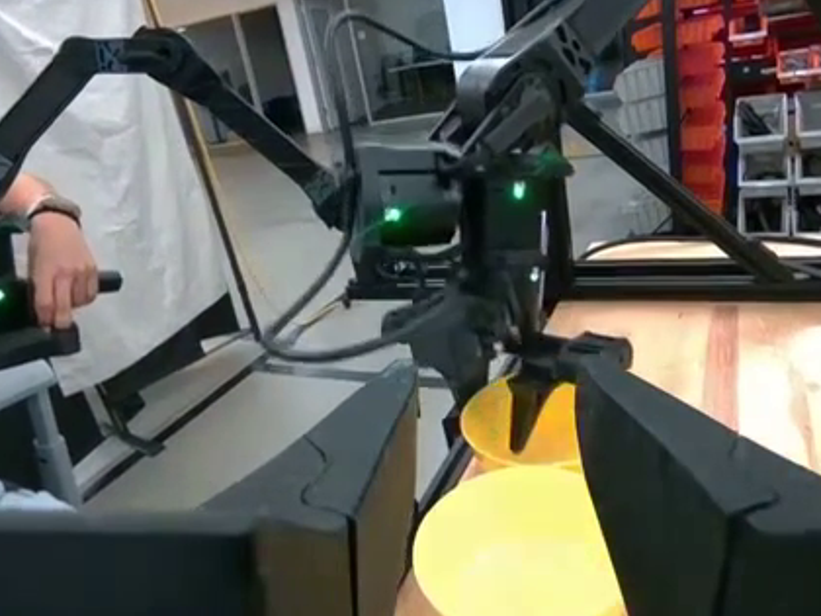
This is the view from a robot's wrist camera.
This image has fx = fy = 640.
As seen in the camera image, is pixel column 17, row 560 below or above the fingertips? below
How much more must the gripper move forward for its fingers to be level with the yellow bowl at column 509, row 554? 20.0 cm
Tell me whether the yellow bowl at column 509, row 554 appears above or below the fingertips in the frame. below
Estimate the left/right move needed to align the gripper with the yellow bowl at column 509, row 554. 3.8 cm to the right
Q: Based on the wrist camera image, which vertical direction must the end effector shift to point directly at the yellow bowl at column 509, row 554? down
